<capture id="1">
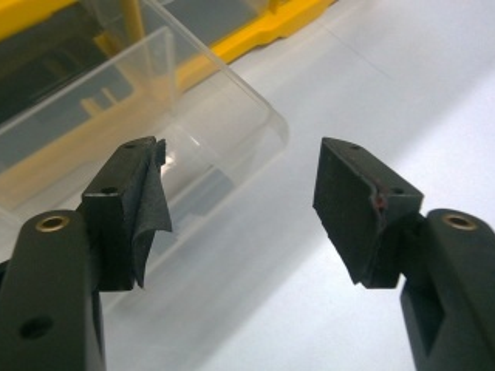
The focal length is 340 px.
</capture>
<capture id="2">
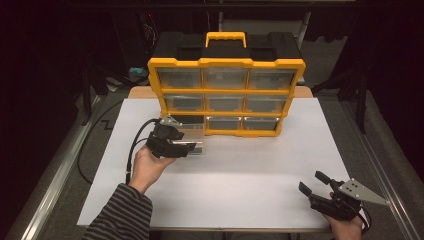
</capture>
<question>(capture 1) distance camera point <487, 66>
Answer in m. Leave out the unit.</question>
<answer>0.317</answer>
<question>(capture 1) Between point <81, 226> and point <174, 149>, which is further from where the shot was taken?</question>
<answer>point <174, 149></answer>
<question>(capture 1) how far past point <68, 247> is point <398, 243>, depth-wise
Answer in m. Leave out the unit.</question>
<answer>0.020</answer>
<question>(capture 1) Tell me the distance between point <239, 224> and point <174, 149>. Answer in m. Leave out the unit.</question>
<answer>0.073</answer>
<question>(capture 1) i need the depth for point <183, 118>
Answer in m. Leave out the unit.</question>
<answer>0.240</answer>
